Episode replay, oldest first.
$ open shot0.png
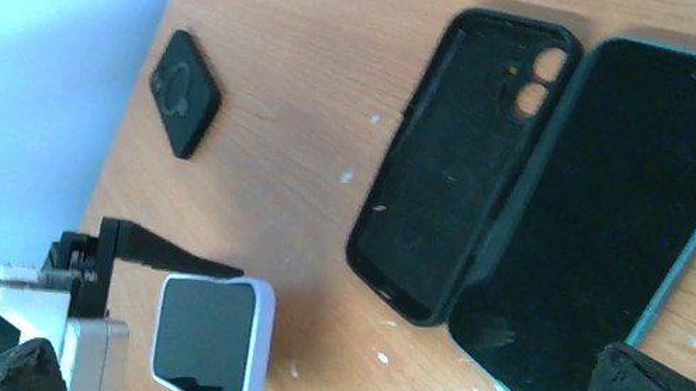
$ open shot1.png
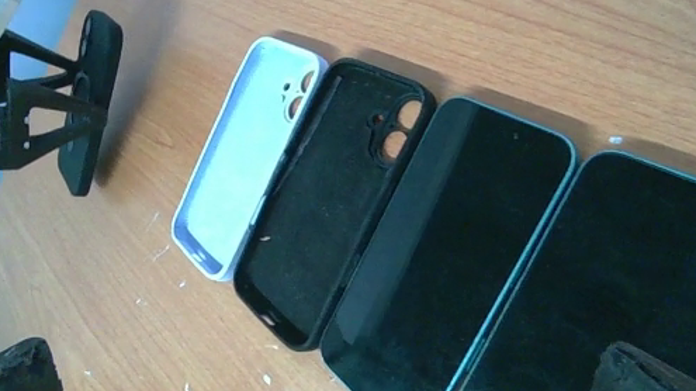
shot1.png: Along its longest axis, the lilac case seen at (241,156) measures 15.4 cm.
